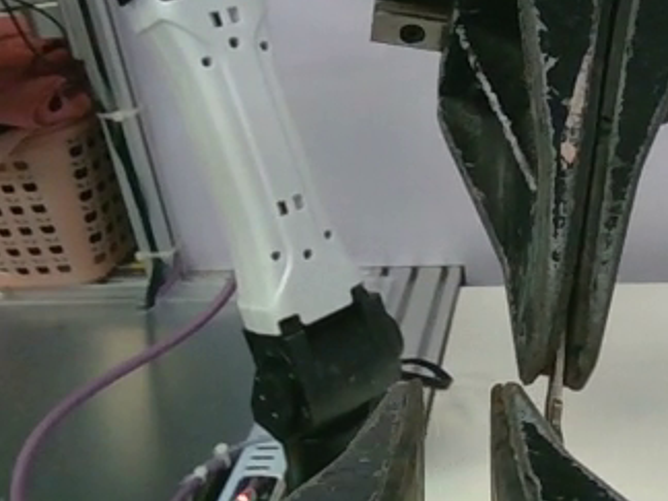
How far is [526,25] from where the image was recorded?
0.160 m

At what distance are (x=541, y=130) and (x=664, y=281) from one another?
27.99 inches

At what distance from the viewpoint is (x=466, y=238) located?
2.793 ft

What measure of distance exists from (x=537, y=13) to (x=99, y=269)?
819 millimetres

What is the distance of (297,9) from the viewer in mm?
785

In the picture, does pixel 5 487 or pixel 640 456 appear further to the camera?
pixel 5 487

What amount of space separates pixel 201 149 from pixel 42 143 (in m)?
0.400

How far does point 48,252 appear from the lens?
3.027ft

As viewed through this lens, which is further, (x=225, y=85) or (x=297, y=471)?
(x=297, y=471)

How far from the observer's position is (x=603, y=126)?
0.528ft

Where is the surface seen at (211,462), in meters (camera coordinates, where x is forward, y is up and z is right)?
(0.646, -0.152, -0.085)

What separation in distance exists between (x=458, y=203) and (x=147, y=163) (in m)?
0.295

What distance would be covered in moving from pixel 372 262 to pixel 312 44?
0.220 metres

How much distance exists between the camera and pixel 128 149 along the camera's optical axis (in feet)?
2.838

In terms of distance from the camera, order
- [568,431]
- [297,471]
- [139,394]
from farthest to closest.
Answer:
1. [139,394]
2. [568,431]
3. [297,471]

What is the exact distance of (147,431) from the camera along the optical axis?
0.703 m

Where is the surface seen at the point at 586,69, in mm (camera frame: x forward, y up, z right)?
(159, 33, 46)

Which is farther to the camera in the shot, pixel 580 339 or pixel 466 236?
pixel 466 236

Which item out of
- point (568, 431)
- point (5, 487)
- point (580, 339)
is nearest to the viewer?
point (580, 339)

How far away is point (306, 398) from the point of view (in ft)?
1.670

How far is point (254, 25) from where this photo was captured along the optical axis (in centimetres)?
49.4

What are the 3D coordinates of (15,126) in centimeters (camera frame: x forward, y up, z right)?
(83.9, 10.7, -27.5)

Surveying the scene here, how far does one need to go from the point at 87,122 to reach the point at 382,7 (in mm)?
701
